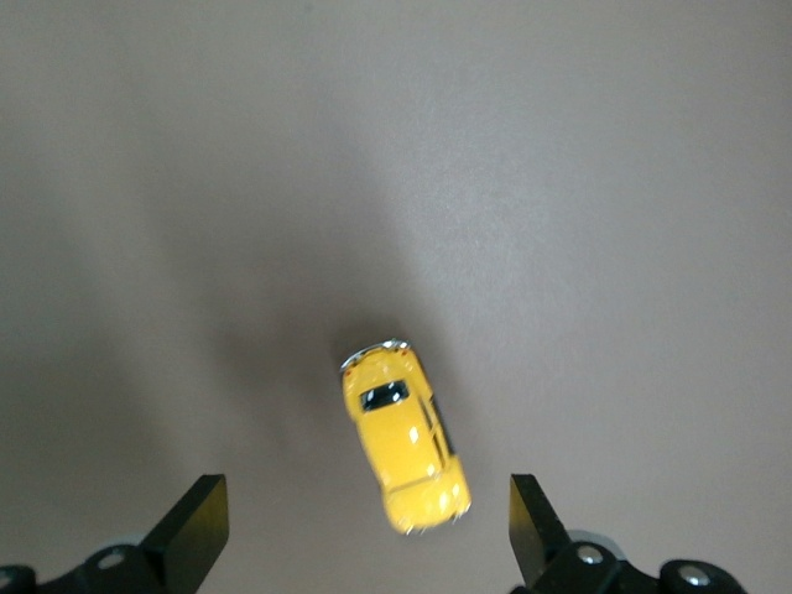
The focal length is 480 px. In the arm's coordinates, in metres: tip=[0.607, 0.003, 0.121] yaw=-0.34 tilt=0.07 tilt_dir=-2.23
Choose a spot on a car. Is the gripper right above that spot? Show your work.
Car: pixel (404, 436)
Spot straight below the gripper: (383, 399)
Offset right in the image ≈ 0.010 m
Offset up in the image ≈ -0.020 m
Image right, in the arm's axes = (cos(yaw), sin(yaw)) = (cos(-0.34), sin(-0.34)) = (0.943, -0.333)
Image up, in the arm's axes = (-sin(yaw), cos(yaw)) = (0.333, 0.943)
Move = offset right × image right + offset up × image up = 0.010 × (0.943, -0.333) + (-0.020) × (0.333, 0.943) = (0.003, -0.022) m
Target = tip + move = (0.607, 0.003) + (0.003, -0.022) = (0.610, -0.019) m
Length of the move = √(0.003² + (-0.022)²) = 0.022 m
Lined up (within 0.02 m)? 0.022 ≥ 0.02, so no
